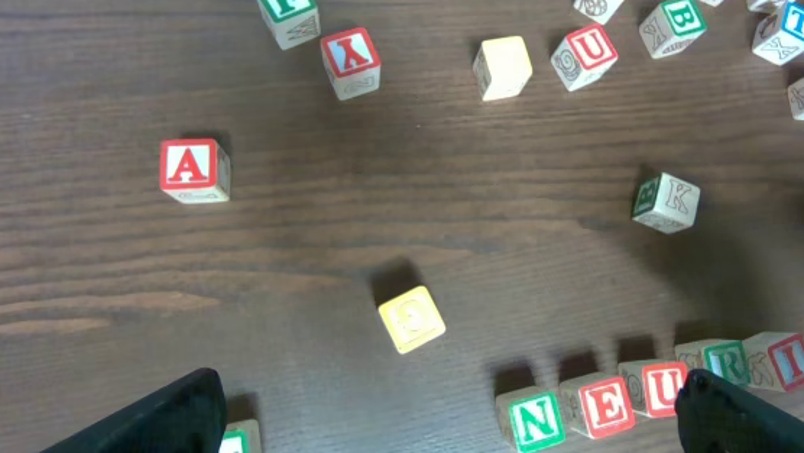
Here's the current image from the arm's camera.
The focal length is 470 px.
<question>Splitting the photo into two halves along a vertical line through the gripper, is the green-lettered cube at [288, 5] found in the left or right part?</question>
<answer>left</answer>
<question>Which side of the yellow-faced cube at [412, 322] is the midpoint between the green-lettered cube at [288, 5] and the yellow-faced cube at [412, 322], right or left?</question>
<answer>left</answer>
